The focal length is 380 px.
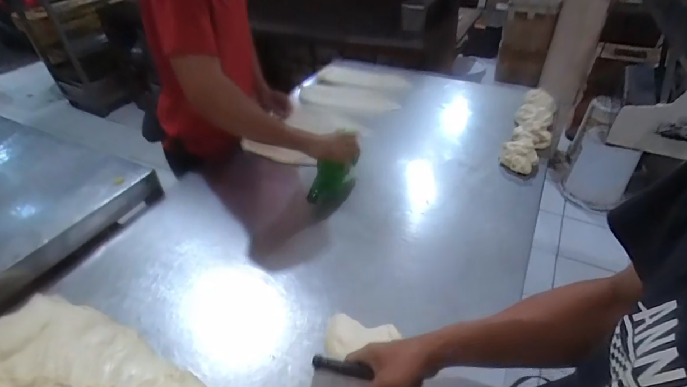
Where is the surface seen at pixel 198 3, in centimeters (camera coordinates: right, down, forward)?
(-30.9, -40.4, 82.0)

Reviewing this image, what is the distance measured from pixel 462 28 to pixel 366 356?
2543 millimetres

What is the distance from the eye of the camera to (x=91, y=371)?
599 mm

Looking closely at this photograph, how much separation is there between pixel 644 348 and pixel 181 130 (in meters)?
1.09

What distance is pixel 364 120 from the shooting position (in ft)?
4.68

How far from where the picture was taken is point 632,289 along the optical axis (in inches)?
17.14

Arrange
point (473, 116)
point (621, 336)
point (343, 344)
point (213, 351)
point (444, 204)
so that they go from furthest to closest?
point (473, 116) → point (444, 204) → point (213, 351) → point (343, 344) → point (621, 336)

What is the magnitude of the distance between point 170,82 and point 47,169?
436mm

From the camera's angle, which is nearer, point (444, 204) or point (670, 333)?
point (670, 333)

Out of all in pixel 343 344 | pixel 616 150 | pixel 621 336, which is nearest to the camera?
pixel 621 336

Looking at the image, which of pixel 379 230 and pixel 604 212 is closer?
pixel 379 230

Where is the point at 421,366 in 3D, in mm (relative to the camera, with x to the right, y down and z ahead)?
(103, 228, 507)

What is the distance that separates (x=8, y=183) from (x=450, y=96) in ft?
4.51

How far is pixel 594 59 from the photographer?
2308mm

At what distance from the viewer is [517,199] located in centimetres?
96.8

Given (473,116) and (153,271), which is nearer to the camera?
(153,271)

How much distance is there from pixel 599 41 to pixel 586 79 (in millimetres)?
223

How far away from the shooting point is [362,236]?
0.87 metres

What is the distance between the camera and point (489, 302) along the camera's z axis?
0.77m

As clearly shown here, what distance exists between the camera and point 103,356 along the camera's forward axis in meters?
0.62

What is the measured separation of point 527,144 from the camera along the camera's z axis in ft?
3.48

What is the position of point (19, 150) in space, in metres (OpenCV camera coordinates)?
(-0.962, -0.129, 1.144)

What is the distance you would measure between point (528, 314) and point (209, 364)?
520 mm
